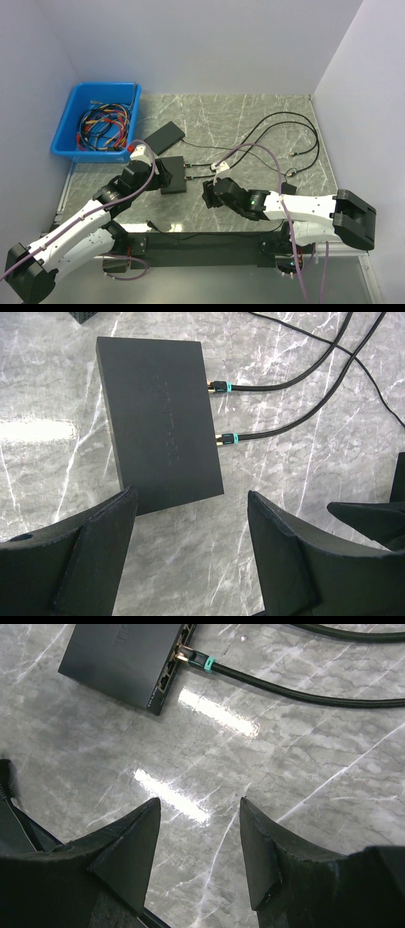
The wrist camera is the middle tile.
What about the black switch at pixel [159, 419], within 70 mm of the jaw tips? Yes or no?
No.
